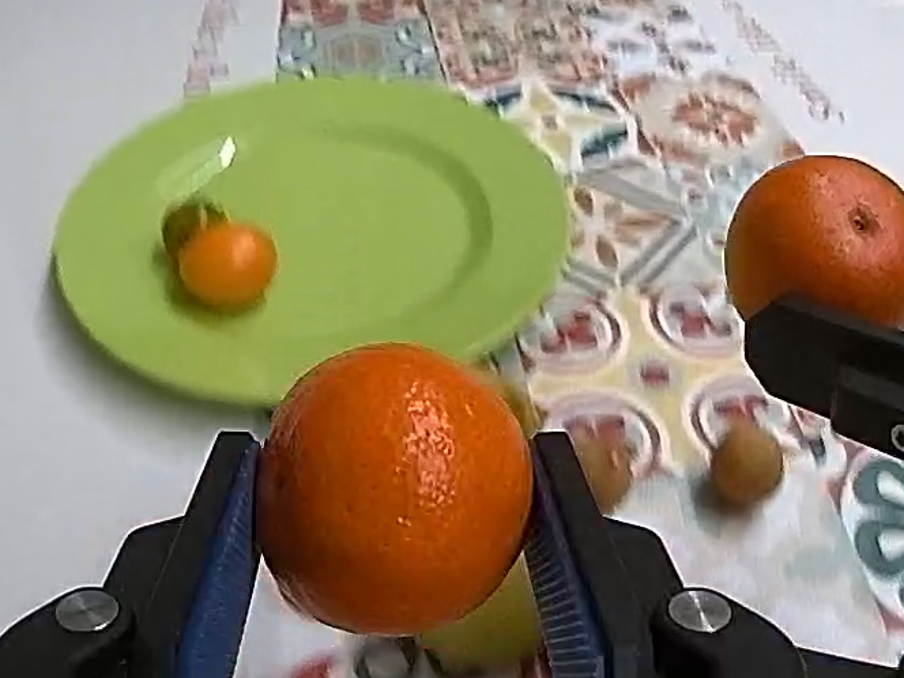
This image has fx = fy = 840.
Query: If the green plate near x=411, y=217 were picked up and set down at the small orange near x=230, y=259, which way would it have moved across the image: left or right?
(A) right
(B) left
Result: (B) left
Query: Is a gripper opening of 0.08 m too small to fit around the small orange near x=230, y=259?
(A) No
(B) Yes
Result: (A) No
